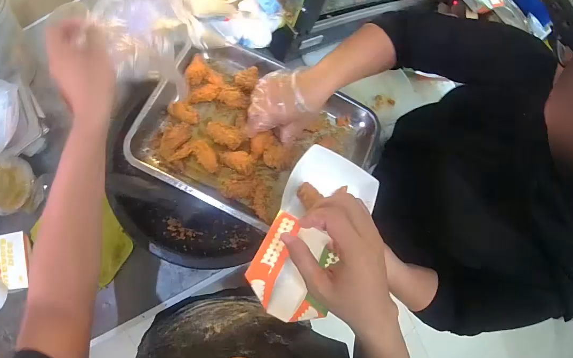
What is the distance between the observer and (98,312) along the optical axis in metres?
0.492

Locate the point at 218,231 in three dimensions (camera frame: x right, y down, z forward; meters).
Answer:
(-0.115, 0.091, 0.550)

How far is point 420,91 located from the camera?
0.808 meters

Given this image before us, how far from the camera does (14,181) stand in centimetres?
38.9

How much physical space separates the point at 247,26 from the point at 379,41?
25.2 centimetres

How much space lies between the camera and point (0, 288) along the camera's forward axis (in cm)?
40.2

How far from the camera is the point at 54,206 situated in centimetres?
27.7

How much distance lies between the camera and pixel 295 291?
353 millimetres

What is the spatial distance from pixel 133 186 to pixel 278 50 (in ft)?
1.415

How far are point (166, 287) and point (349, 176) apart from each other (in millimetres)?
380

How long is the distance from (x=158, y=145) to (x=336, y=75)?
1.056 feet

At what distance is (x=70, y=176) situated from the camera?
28.5cm

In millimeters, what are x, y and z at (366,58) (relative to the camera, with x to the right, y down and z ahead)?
(136, -192, 495)

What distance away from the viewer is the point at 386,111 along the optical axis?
0.777 meters

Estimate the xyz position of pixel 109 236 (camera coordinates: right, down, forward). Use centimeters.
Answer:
(-30.8, 10.1, 51.1)

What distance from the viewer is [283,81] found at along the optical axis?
0.490 metres
